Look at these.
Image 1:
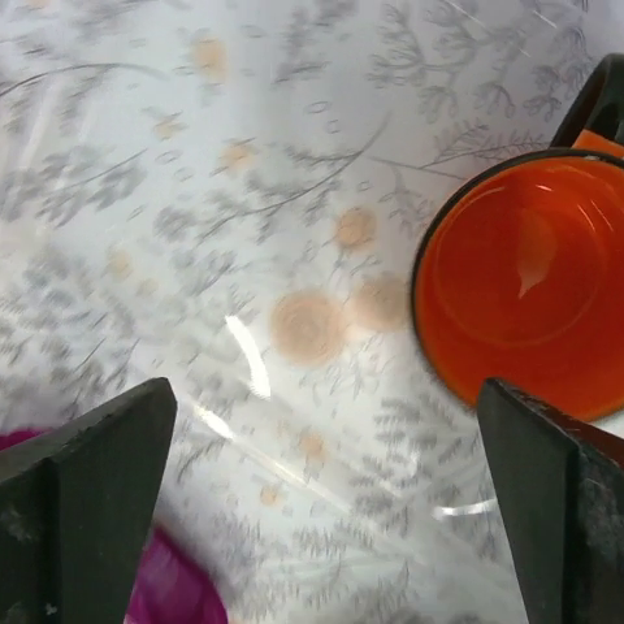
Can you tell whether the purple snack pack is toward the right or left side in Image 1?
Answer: Left.
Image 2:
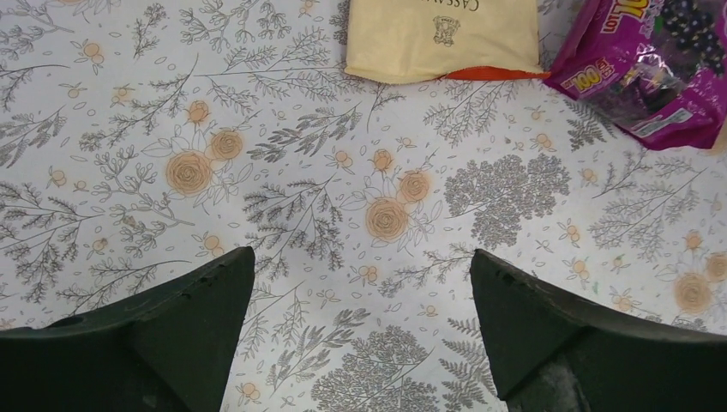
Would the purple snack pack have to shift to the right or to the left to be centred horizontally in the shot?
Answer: Left.
